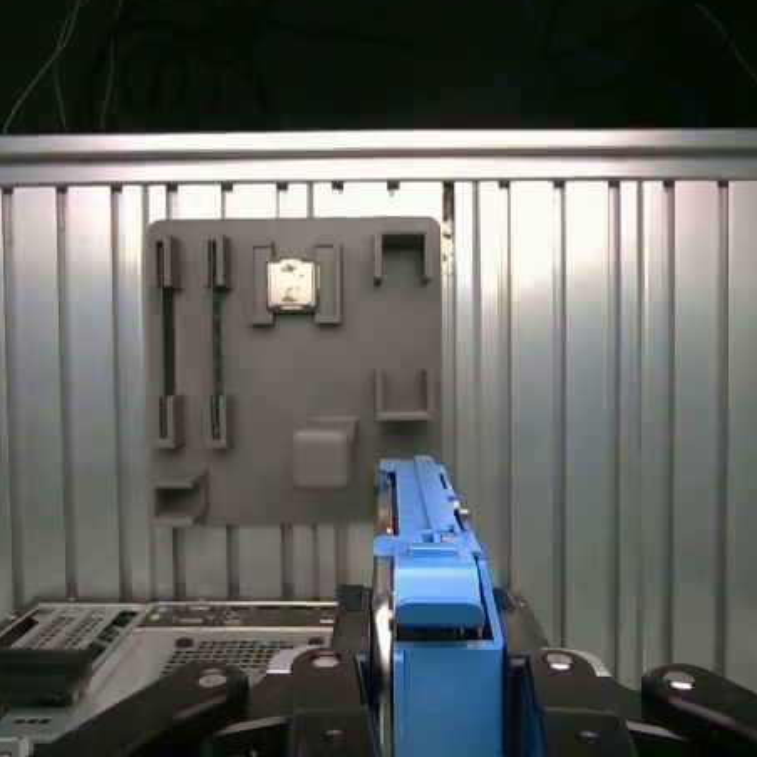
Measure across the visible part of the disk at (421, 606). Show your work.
Real size ≈ 2.5 cm
Endpoints: (372, 606), (498, 606)
Apparent size = 498 - 372 = 126 px
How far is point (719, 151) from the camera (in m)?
0.476
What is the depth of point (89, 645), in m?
0.403
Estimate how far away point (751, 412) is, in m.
0.483
